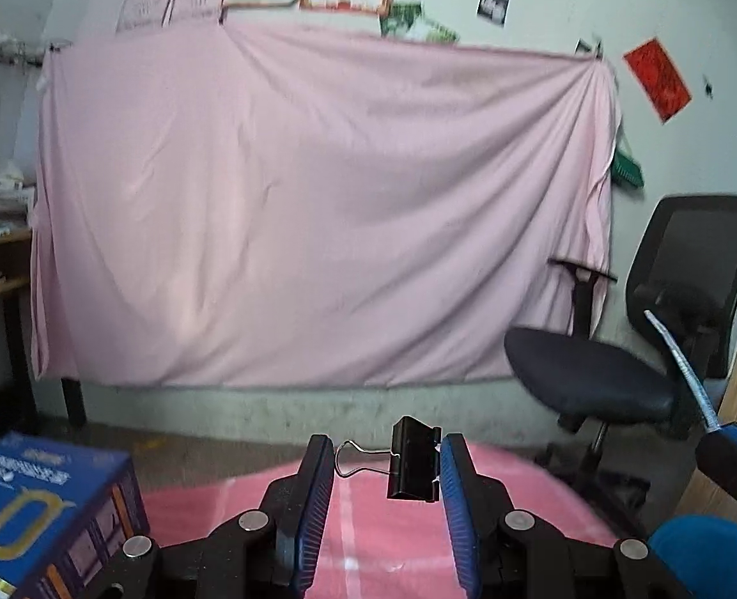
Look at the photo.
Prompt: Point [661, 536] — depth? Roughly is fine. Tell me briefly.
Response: Along the camera's viewing axis, point [661, 536] is 11 inches out.

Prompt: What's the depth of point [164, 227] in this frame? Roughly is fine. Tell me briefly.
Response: Point [164, 227] appears at a camera distance of 40 inches.

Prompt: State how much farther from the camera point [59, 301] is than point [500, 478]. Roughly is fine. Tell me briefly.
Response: The front-to-back separation from point [500, 478] back to point [59, 301] is 24 inches.

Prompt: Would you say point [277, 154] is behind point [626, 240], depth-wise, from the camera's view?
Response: nope

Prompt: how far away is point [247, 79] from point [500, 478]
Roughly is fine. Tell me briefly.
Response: Point [247, 79] lies at a distance from point [500, 478] of about 46 inches.

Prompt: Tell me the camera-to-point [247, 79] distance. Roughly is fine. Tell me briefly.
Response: The distance from the camera to point [247, 79] is 39 inches.

